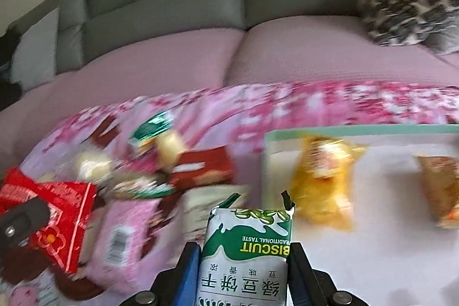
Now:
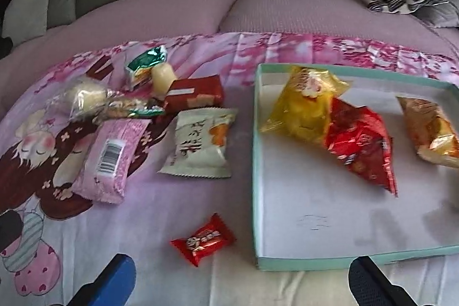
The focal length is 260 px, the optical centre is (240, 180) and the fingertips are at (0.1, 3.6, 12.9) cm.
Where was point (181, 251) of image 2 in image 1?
out of view
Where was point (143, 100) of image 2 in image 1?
[149, 177]
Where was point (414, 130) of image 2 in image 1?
[433, 195]
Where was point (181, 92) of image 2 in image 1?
[188, 168]
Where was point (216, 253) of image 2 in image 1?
out of view
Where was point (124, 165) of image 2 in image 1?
[133, 253]
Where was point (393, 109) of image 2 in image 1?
[410, 167]
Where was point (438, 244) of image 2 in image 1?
out of view
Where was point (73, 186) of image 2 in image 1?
[84, 269]
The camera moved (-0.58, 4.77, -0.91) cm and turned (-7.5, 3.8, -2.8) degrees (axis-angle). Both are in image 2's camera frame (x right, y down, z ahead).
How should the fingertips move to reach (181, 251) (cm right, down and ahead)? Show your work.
In image 1: out of view, so can't triangulate
Estimated depth ≈ 17.9 cm
Right of the camera ≈ -4.2 cm
Down from the camera ≈ 5.1 cm
From the fingertips = (right, down, depth) - fingertips = (-4.2, 5.1, 17.9) - (0.1, 3.6, 12.9) = (-4.3, 1.5, 5.0) cm
Between the fingers? no
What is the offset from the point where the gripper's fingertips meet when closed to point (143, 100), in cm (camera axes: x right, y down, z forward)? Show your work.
In image 1: (149, 177)
Lens distortion: too large to triangulate
Estimated depth ≈ 26.4 cm
Right of the camera ≈ -10.7 cm
Down from the camera ≈ -8.9 cm
From the fingertips = (right, down, depth) - fingertips = (-10.7, -8.9, 26.4) - (0.1, 3.6, 12.9) = (-10.8, -12.5, 13.5) cm
Between the fingers? no
